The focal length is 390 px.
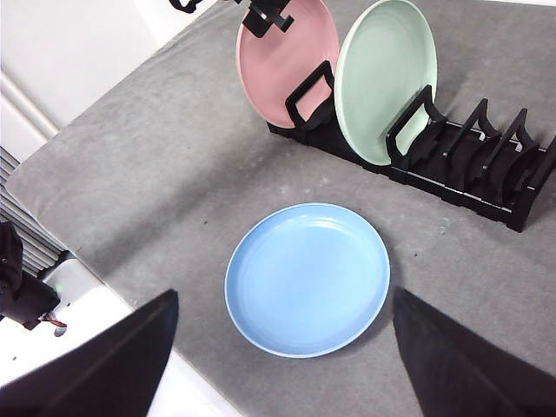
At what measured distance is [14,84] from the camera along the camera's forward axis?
1.332 meters

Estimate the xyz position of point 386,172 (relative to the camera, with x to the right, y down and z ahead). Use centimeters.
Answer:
(13.9, -4.8, 53.9)

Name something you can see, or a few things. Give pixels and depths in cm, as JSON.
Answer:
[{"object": "pink plate", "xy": [282, 65], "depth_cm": 59.4}, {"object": "blue plate", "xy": [307, 280], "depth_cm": 47.5}, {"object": "black rack", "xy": [486, 187], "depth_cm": 45.7}, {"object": "grey table mat", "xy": [156, 156], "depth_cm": 70.8}, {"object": "pale green plate", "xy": [383, 74], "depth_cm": 49.7}]

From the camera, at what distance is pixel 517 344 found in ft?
1.253

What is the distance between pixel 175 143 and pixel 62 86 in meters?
1.015

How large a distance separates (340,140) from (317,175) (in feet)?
0.219

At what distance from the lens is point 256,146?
2.144 feet

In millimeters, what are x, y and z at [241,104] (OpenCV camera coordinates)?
(-82, -192, 733)

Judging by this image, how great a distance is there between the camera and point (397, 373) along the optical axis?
39.6 centimetres

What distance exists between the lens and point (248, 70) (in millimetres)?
549

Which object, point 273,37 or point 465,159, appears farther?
point 273,37

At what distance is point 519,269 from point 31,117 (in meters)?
1.570

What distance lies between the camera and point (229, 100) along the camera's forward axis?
750mm

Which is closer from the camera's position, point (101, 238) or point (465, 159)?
point (465, 159)

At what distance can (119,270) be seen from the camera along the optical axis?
57.5cm

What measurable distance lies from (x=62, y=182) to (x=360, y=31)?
1.962 ft

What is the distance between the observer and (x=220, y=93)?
2.531ft

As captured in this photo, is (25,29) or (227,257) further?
(25,29)
